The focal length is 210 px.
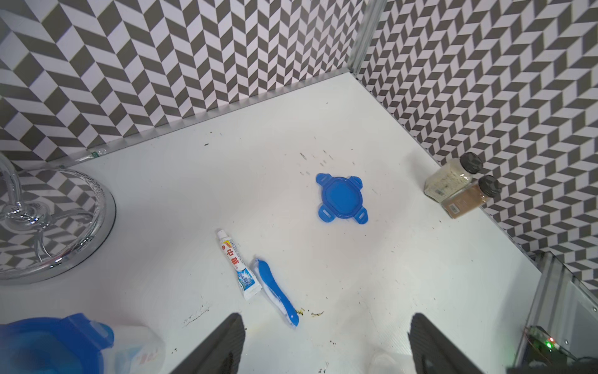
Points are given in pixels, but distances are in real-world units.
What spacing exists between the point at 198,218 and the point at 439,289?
443 millimetres

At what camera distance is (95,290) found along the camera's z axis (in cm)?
26.3

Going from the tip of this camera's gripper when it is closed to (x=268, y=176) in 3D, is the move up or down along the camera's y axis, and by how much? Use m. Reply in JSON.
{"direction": "up", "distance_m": 0.092}

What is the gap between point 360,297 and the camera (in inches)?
13.74

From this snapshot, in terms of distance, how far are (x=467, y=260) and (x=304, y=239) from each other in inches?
13.82

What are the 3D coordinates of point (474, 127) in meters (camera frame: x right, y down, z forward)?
(0.377, -0.167, 0.504)

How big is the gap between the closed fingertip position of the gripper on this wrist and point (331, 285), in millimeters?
263

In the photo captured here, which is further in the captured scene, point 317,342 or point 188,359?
point 317,342

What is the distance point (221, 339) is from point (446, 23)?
2.112 feet

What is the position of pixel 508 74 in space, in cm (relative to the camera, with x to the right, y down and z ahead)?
(38.4, -24.0, 42.4)

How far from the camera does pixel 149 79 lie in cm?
33.3

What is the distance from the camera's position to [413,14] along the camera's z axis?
497 mm

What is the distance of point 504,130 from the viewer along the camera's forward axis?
46.6 cm

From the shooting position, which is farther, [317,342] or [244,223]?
[244,223]

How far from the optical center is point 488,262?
45.5 centimetres

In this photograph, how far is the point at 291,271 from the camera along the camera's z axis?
0.336 meters

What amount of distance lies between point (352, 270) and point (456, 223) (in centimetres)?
28.8

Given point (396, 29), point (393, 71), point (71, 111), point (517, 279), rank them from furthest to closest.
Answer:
point (393, 71)
point (396, 29)
point (517, 279)
point (71, 111)

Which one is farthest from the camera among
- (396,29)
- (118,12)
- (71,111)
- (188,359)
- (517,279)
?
(396,29)

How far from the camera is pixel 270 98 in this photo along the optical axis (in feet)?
1.616

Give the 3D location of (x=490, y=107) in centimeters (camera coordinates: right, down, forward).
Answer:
(38.3, -19.5, 46.7)

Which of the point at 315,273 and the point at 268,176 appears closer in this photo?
the point at 315,273

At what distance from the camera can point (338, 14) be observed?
0.484m

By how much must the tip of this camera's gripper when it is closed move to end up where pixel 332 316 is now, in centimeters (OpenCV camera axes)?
(2.2, 11.7, 23.0)

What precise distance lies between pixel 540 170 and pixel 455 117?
8.03 inches

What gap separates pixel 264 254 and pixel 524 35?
594 millimetres

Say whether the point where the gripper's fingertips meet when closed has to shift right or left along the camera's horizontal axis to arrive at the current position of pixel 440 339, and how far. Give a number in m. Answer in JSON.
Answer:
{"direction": "right", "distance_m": 0.044}
